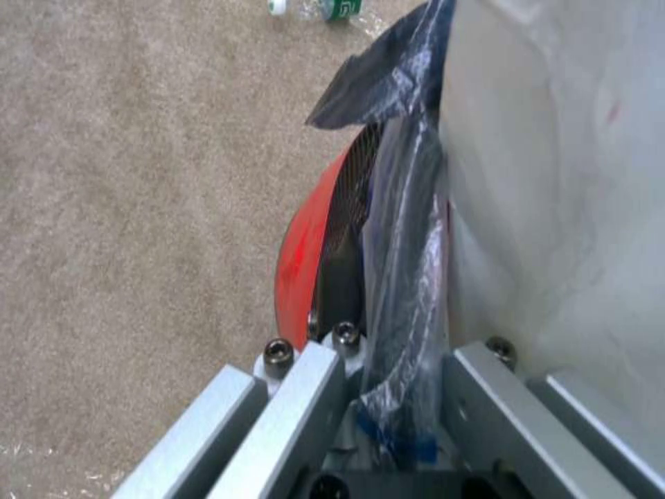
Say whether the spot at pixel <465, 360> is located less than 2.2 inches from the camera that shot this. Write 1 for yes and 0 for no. 0
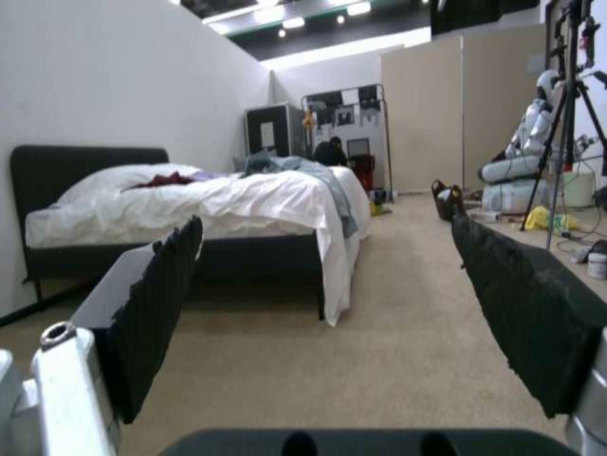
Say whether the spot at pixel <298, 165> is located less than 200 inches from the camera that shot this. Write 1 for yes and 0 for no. 1
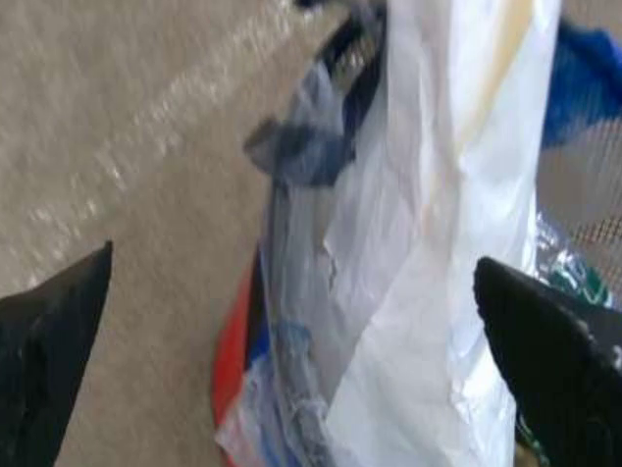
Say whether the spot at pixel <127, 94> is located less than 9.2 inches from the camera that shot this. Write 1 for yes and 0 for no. 0
